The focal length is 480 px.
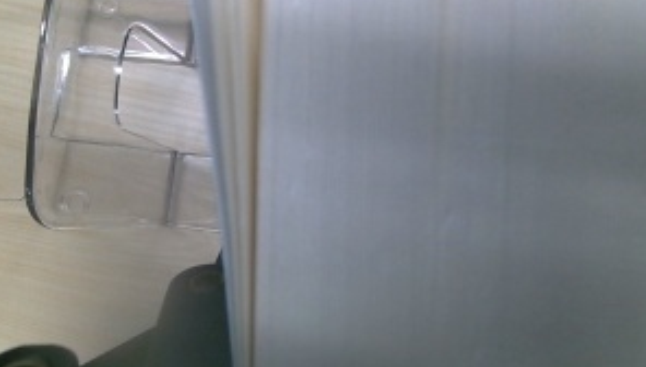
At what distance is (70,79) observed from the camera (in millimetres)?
301

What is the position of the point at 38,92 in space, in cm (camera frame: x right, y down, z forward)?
(-18.0, -5.8, 30.1)

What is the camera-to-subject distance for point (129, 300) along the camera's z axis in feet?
0.945

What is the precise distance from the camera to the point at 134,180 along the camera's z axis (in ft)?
0.958

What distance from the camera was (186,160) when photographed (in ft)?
0.948

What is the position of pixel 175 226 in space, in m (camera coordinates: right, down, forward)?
(-0.089, 0.025, 0.288)

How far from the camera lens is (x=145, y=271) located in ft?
0.945

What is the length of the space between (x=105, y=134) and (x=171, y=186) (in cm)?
5.4

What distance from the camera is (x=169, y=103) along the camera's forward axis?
29.3 centimetres

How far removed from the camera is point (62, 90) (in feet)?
0.987

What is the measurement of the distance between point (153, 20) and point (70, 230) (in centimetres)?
14.0

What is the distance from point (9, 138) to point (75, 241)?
0.262 ft

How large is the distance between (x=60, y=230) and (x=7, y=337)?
0.240 feet

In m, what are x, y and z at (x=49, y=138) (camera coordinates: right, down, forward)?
(-0.172, -0.028, 0.300)

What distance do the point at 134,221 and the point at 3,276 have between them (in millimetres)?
92

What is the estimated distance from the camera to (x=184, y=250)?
11.27 inches

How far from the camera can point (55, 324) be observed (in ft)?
0.959
